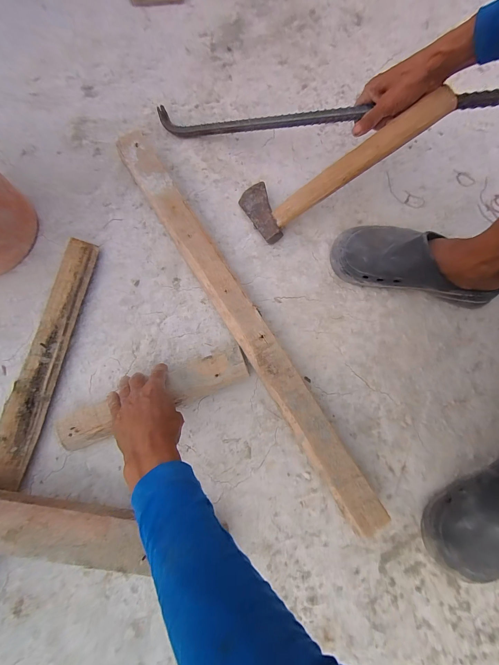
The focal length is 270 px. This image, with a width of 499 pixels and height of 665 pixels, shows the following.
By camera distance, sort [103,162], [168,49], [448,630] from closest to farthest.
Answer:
[448,630]
[103,162]
[168,49]

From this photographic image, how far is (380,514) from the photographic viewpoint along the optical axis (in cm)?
36.9

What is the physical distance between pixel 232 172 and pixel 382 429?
0.550m

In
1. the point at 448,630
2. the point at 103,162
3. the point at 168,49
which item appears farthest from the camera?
the point at 168,49

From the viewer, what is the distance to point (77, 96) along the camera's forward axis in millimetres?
603

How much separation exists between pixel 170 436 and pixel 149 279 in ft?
0.995

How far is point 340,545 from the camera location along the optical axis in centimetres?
39.8

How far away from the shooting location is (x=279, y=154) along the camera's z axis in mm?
542

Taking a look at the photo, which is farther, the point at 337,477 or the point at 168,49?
the point at 168,49

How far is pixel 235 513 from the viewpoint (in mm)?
412

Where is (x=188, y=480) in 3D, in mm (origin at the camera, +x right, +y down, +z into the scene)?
(-59, 144, 259)

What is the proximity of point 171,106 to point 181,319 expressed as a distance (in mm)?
484

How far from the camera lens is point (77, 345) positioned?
0.475 meters

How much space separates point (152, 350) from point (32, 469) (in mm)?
259

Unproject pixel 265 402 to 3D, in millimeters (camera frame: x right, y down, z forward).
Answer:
(27, 116, 444)

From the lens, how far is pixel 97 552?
349mm

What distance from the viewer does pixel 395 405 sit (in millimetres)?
436

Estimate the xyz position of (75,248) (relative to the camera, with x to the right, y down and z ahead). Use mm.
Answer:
(-309, -150, 477)

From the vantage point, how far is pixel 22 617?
38.7 cm

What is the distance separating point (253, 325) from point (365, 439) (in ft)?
0.842

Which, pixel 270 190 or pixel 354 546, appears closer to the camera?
pixel 354 546

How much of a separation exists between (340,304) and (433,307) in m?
0.159

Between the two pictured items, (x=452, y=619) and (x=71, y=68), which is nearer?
(x=452, y=619)
